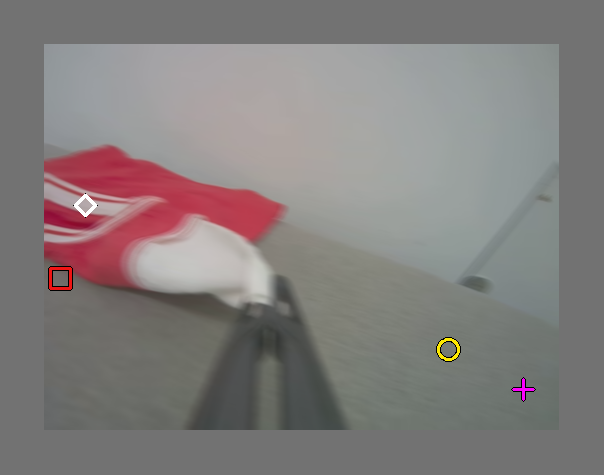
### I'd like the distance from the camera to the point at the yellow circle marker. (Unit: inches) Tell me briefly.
I'd say 10.2 inches.

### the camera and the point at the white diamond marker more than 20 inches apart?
no

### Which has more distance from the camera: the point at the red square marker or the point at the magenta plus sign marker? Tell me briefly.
The point at the magenta plus sign marker, I'd say.

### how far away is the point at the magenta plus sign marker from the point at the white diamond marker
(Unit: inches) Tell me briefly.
It's about 16.4 inches.

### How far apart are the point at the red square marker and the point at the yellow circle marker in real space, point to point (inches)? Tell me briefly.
About 13.7 inches, straight-line.

